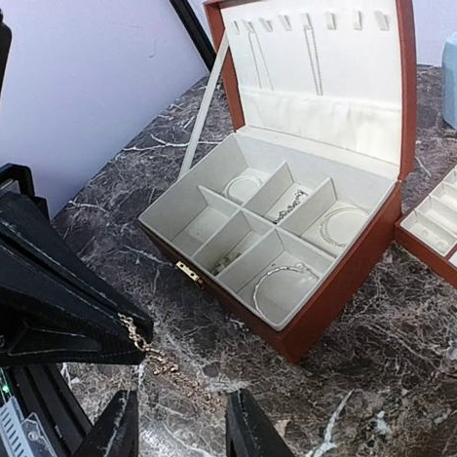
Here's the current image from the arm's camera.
Input: Turn this photo upside down. Is the mixed jewelry at (323, 228) then to the right or left of the gripper?
Output: left
Input: After a horizontal flip of this frame, like a selfie preview, where would the mixed jewelry at (323, 228) appear: right or left?
Output: left
